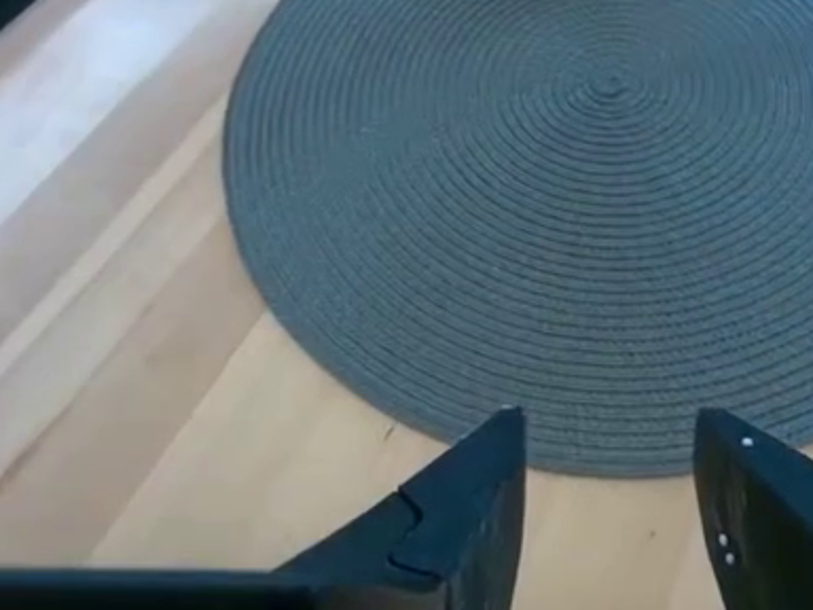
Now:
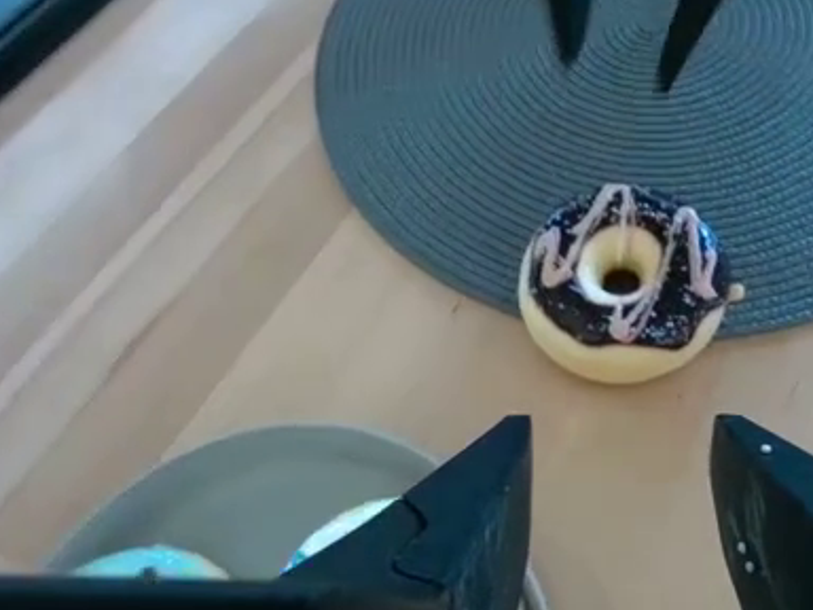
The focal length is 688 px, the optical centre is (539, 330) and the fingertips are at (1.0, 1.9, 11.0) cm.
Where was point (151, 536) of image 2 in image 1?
out of view
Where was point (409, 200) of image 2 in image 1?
[329, 296]
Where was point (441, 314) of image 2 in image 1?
[369, 443]
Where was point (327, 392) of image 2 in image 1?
[241, 532]
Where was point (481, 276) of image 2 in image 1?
[412, 395]
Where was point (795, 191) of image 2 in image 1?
[768, 290]
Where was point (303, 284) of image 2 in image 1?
[210, 400]
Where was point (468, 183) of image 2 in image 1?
[398, 276]
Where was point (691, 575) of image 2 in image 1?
out of view
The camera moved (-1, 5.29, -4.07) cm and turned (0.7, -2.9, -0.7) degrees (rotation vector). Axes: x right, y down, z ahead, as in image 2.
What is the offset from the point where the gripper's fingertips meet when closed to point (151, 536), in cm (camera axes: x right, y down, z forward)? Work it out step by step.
In image 1: out of view, so can't triangulate
Estimated depth ≈ 26.4 cm
Right of the camera ≈ -15.1 cm
Down from the camera ≈ 8.0 cm
From the fingertips = (right, down, depth) - fingertips = (-15.1, 8.0, 26.4) - (1.0, 1.9, 11.0) = (-16.1, 6.1, 15.4) cm
Would the fingertips close on that exact spot? no
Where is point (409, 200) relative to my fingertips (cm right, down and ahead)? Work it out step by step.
In image 1: (329, 296)
Lens distortion: small
With the camera's turn undone = (329, 296) rotated by (-0.7, 2.9, 0.7) degrees = (367, 303)
Disparity in y = 303 - 200 = 103 px
Pixels from centre = 303 - 330 = -27 px
Depth = (focal length · move down - pixels from centre · move ahead) / disparity = (688 · 5.29 - (-27) · (-4.07)) / 103 = (3639.52 - 109.89) / 103 = 3529.63 / 103 = 34.3 cm
Right of the camera = (x - centre x) · depth / focal length = (409 - 539) · 34.3 / 688 = -6.5 cm
Down from the camera = (y - centre y) · depth / focal length = (200 - 330) · 34.3 / 688 = -6.5 cm
From the fingertips = (right, down, depth) - fingertips = (-6.5, -6.5, 34.3) - (1.0, 1.9, 11.0) = (-7.5, -8.4, 23.3) cm
Would the fingertips close on that exact spot? no
